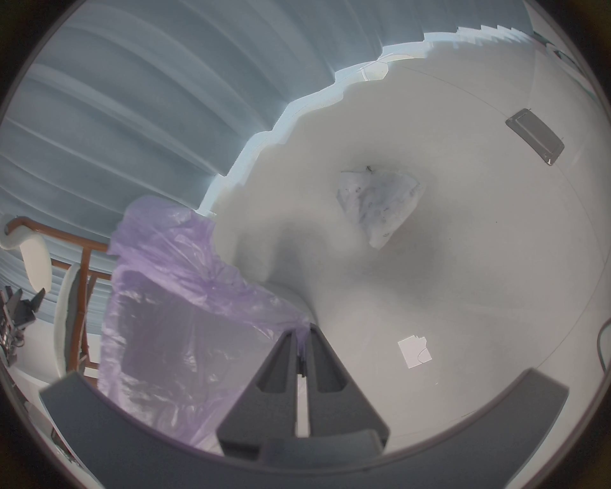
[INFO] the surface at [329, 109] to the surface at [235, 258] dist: 49 centimeters
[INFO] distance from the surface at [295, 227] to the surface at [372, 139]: 23 centimeters
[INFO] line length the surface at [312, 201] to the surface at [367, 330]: 24 centimeters
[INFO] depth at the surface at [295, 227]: 32 centimeters
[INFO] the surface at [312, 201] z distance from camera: 32 centimeters
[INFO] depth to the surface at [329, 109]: 38 centimeters
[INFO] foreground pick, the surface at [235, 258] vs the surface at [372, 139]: the surface at [372, 139]
